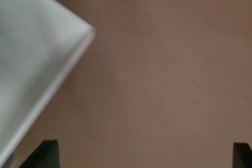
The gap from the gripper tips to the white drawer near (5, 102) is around 231 mm.
